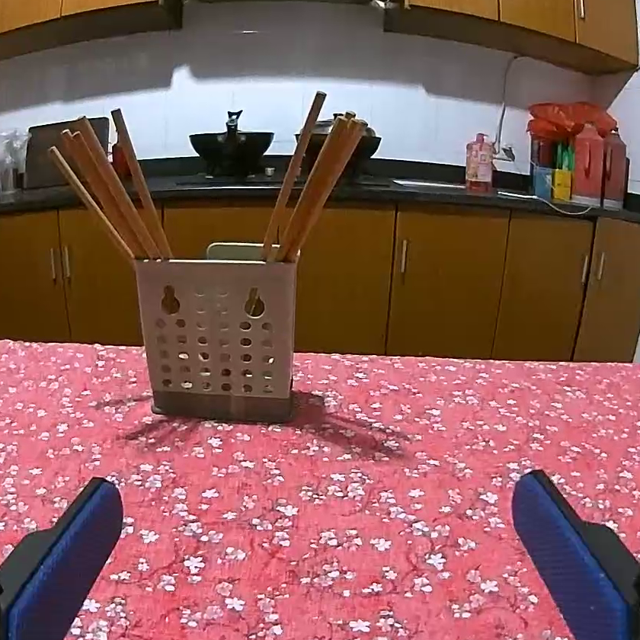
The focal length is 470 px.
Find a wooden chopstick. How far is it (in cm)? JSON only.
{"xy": [164, 245], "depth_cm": 35.4}
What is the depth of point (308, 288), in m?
1.555
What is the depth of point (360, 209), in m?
1.470
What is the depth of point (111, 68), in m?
1.698
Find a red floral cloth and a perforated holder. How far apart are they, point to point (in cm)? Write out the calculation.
Red floral cloth: pixel (321, 616), depth ≈ 22.2 cm
Perforated holder: pixel (215, 318), depth ≈ 37.4 cm
Offset across the image ≈ 18.7 cm
Depth offset = 37.4 - 22.2 = 15.2 cm
Total distance = √(offset across the image² + depth offset²) = √(18.7² + 15.2²) = 24.1 cm
